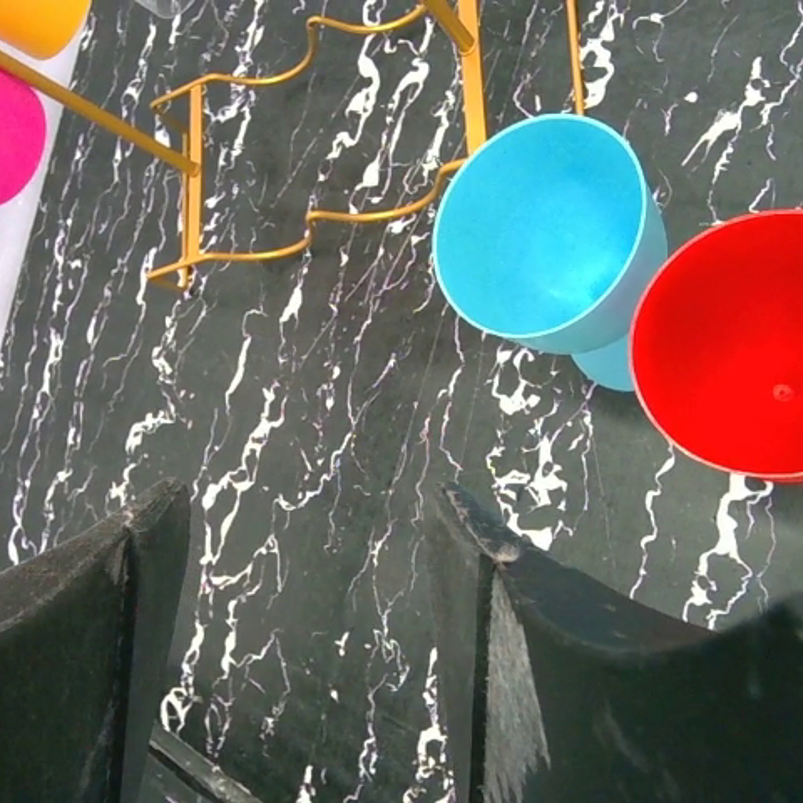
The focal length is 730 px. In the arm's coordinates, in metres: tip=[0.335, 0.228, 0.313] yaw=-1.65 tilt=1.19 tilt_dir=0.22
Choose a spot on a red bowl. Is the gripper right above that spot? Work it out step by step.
Red bowl: at (790, 313)
Spot straight below the gripper: (647, 535)
Error right in the image ≈ 0.083 m
Error up in the image ≈ 0.078 m
Image right, in the arm's axes = (cos(yaw), sin(yaw)) = (cos(-1.65), sin(-1.65)) = (-0.079, -0.997)
Image up, in the arm's axes = (-sin(yaw), cos(yaw)) = (0.997, -0.079)
Move = error right × image right + error up × image up = 0.083 × (-0.079, -0.997) + 0.078 × (0.997, -0.079) = (0.071, -0.089) m
New position = tip + move = (0.335, 0.228) + (0.071, -0.089) = (0.406, 0.139) m
Length of the move = √(0.071² + (-0.089)²) = 0.114 m
Lined up (within 0.02 m)? 0.114 ≥ 0.02, so no
